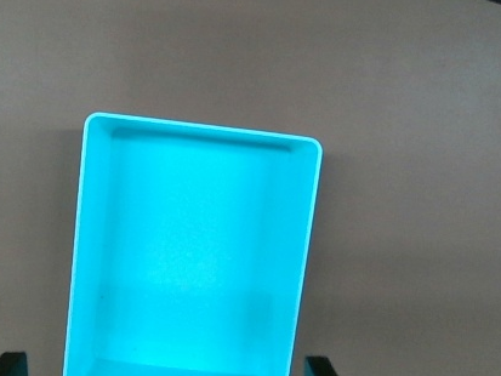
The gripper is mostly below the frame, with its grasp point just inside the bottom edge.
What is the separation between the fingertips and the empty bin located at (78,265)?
0.352m
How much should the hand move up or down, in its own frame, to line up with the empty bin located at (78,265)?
down 0.053m
